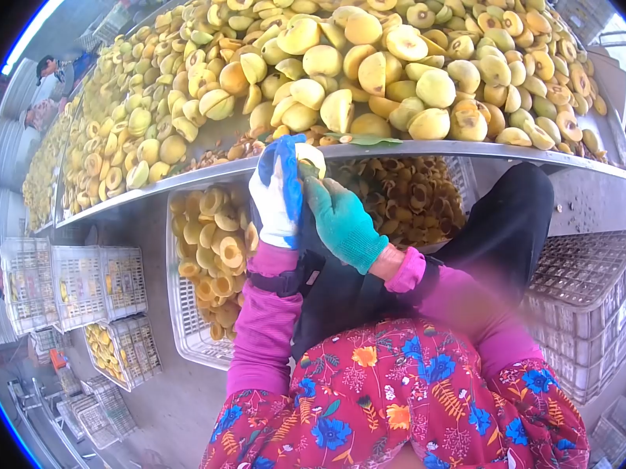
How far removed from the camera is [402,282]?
0.242m

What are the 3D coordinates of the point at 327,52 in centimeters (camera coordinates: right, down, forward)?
(1.7, -29.7, 30.8)

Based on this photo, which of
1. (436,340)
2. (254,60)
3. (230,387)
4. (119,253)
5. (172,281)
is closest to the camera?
(436,340)

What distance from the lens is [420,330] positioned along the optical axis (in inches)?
9.65

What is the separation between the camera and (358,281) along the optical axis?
374 mm

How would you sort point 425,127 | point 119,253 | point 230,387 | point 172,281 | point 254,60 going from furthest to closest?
point 119,253 > point 172,281 > point 254,60 > point 425,127 > point 230,387

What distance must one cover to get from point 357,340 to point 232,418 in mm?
177

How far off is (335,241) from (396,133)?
0.804 feet

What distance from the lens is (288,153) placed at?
0.257 meters

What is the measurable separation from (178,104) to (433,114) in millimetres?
508

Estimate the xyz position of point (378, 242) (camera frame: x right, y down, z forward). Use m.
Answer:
(0.070, 0.009, 0.252)

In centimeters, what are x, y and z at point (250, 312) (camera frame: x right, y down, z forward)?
(-8.2, 10.1, 29.4)

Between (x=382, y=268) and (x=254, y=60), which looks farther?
(x=254, y=60)

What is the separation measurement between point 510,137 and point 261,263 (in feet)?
1.380

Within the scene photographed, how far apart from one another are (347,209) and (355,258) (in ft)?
0.174

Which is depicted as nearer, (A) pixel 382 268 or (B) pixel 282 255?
(A) pixel 382 268

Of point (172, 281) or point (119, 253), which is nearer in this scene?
point (172, 281)

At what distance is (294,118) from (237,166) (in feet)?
0.400

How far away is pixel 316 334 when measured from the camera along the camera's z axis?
0.407 metres

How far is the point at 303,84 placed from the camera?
1.053ft

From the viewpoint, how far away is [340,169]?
1.929ft

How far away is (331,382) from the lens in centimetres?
22.1

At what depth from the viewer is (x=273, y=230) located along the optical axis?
27.5 centimetres
